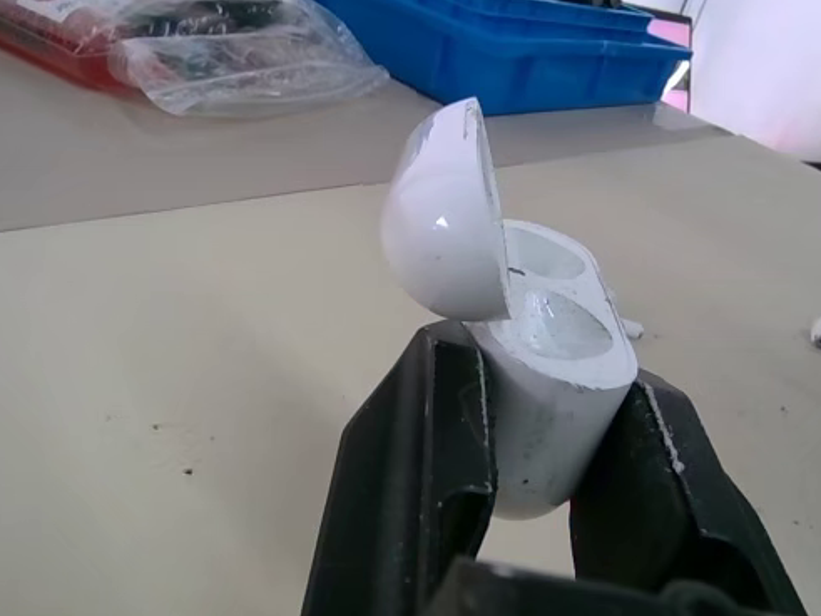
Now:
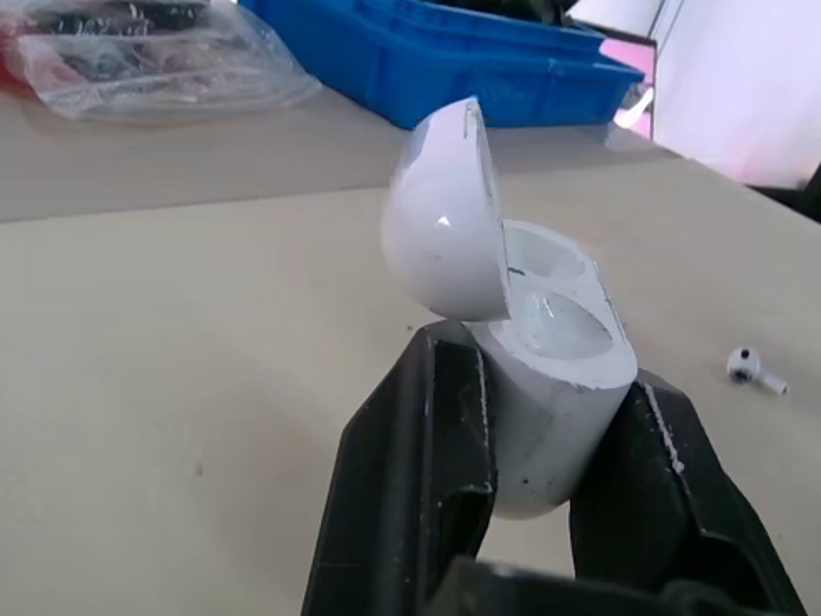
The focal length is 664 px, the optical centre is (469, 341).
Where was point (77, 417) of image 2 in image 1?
[241, 389]
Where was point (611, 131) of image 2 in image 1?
[658, 109]
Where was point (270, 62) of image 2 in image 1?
[342, 55]
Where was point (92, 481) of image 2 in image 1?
[267, 445]
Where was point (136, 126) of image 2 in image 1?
[226, 121]
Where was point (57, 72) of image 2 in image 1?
[158, 72]
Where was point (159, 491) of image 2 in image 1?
[326, 453]
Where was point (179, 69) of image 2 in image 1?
[264, 65]
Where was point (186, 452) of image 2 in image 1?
[341, 419]
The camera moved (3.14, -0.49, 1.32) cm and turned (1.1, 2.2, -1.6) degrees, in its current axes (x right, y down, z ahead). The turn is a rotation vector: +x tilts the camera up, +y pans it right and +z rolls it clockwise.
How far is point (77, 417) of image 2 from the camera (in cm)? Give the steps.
In image 1: (241, 389)
Lens distortion: small
With the camera's turn undone = (241, 389) rotated by (-1.1, -2.2, 1.6) degrees = (210, 396)
Parallax in x = 210 - 77 = 133 px
Pixels from centre = 210 - 469 = -259 px
Depth = (focal length * move right - pixels from centre * move ahead) / parallax = (664 * 3.14 - (-259) * 1.32) / 133 = (2084.96 - (-341.88)) / 133 = 2426.84 / 133 = 18.2 cm
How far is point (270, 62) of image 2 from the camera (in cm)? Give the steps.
In image 1: (342, 55)
Lens distortion: small
With the camera's turn undone = (342, 55) rotated by (-1.1, -2.2, 1.6) degrees = (324, 64)
Parallax in x = 324 - 270 = 54 px
Pixels from centre = 324 - 469 = -145 px
Depth = (focal length * move right - pixels from centre * move ahead) / parallax = (664 * 3.14 - (-145) * 1.32) / 54 = (2084.96 - (-191.4)) / 54 = 2276.36 / 54 = 42.2 cm
